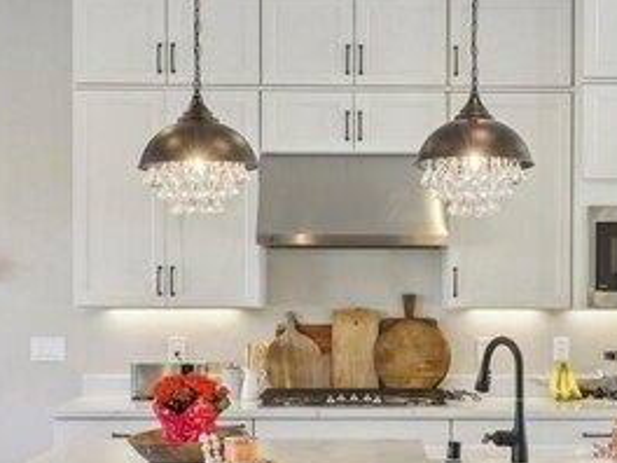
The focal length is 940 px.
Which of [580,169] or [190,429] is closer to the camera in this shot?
[190,429]

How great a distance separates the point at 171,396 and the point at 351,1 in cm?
251

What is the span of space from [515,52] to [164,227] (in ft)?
6.18

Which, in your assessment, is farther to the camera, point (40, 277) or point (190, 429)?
point (40, 277)

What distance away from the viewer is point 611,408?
13.7 feet

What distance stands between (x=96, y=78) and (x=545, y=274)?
2.32m

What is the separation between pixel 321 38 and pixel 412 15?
452 mm

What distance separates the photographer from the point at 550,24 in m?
4.53

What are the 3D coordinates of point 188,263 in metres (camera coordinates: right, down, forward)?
(-0.57, 0.16, 4.57)

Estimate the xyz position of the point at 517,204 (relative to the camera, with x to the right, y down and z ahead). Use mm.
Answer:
(1004, -128, 4460)

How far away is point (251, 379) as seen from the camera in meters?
4.45

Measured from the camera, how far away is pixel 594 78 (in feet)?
14.2

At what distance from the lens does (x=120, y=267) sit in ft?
15.0

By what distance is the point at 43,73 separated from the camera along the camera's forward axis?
16.4 ft

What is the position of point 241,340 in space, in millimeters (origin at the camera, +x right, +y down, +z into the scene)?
(-337, 561, 4859)

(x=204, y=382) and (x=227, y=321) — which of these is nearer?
(x=204, y=382)

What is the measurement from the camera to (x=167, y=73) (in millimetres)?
4592

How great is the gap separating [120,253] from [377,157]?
1314 mm

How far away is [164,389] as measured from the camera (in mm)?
2740

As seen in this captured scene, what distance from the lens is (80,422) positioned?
14.0 feet

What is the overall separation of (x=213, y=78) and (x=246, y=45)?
0.22 meters
